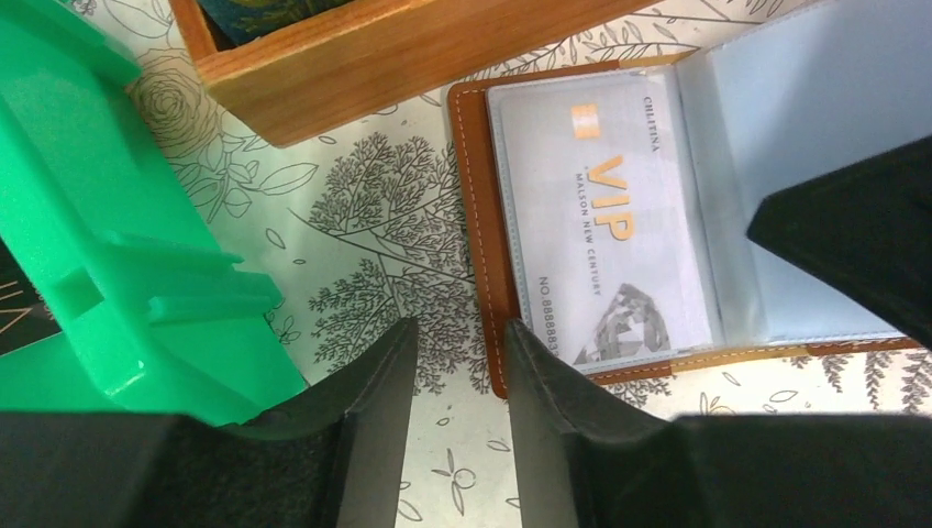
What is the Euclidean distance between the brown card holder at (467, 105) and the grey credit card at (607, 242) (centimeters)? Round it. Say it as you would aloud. Seven centimetres
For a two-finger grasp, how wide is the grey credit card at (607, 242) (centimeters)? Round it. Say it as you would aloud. Six centimetres
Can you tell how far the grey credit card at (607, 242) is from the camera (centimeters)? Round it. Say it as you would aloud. Sixteen centimetres
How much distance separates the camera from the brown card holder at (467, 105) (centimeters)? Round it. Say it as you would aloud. Sixteen centimetres
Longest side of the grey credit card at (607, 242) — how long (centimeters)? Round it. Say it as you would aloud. Ten centimetres
